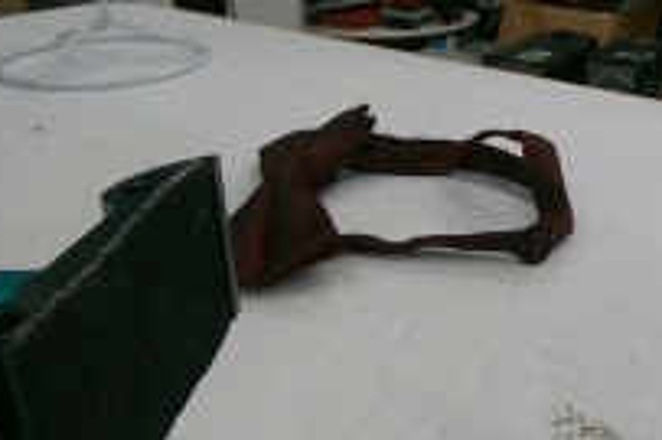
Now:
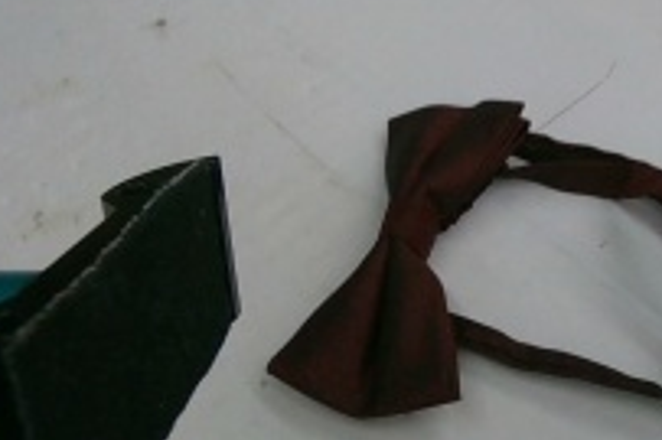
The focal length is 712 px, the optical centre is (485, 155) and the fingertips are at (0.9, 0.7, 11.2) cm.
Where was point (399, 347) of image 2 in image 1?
[288, 226]
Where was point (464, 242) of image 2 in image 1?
[334, 205]
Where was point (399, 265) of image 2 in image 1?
[283, 190]
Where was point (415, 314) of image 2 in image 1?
[301, 206]
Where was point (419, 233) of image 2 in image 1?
[297, 176]
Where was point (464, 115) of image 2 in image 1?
[320, 129]
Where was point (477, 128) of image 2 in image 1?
[333, 124]
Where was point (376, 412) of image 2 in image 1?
[274, 274]
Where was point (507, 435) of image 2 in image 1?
[389, 289]
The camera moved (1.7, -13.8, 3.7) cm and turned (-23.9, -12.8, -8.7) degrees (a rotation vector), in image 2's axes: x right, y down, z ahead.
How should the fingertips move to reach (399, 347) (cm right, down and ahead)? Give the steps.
In image 1: (288, 226)
Lens distortion: small
Corrected for the turn = (288, 226) rotated by (23.9, 12.8, 8.7) degrees = (462, -96)
Parallax in y = -96 - 347 = -443 px
Pixels from centre = -96 - 155 = -251 px
Depth = (focal length * move down - pixels from centre * move ahead) / parallax = (712 * (-13.8) - (-251) * 3.7) / (-443) = (-9825.6 - (-928.7)) / (-443) = -8896.9 / (-443) = 20.1 cm
Right of the camera = (x - centre x) * depth / focal length = (399 - 485) * 20.1 / 712 = -2.4 cm
Down from the camera = (y - centre y) * depth / focal length = (347 - 155) * 20.1 / 712 = 5.4 cm
Offset = (right, down, depth) - fingertips = (-2.4, 5.4, 20.1) - (0.9, 0.7, 11.2) = (-3.3, 4.7, 8.9) cm
Would the fingertips close on that exact spot? no
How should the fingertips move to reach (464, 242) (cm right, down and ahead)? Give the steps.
In image 1: (334, 205)
Lens distortion: small
Corrected for the turn = (334, 205) rotated by (23.9, 12.8, 8.7) degrees = (510, -113)
Parallax in y = -113 - 242 = -355 px
Pixels from centre = -113 - 155 = -268 px
Depth = (focal length * move down - pixels from centre * move ahead) / parallax = (712 * (-13.8) - (-268) * 3.7) / (-355) = (-9825.6 - (-991.6)) / (-355) = -8834 / (-355) = 24.9 cm
Right of the camera = (x - centre x) * depth / focal length = (464 - 485) * 24.9 / 712 = -0.7 cm
Down from the camera = (y - centre y) * depth / focal length = (242 - 155) * 24.9 / 712 = 3.0 cm
Offset = (right, down, depth) - fingertips = (-0.7, 3.0, 24.9) - (0.9, 0.7, 11.2) = (-1.6, 2.3, 13.7) cm
Would the fingertips close on that exact spot? no
